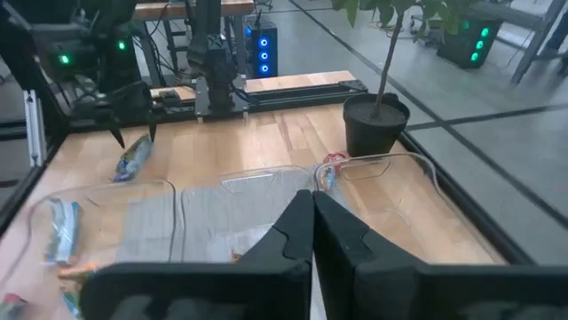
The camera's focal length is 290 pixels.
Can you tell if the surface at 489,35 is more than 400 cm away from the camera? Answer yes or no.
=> no
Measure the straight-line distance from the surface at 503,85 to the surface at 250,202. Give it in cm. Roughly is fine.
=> around 319 cm
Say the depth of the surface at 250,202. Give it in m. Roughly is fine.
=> around 0.49 m
